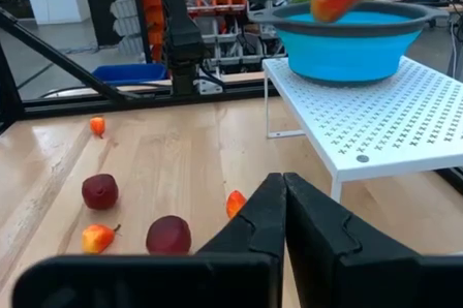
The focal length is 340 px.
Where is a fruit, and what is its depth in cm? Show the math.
Location: (170, 236)
Opposite edges: (147, 234), (190, 234)
Span in the image = 190 − 147 = 43 px
Actual span ≈ 4.4 cm
Distance from the camera = focal length × actual span / span in the image = 340 × 4.4 / 43 = 34.8 cm
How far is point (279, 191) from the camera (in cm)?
8.8
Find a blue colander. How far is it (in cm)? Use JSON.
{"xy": [348, 50], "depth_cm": 36.6}
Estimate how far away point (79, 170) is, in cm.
52.5
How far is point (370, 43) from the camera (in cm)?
35.9
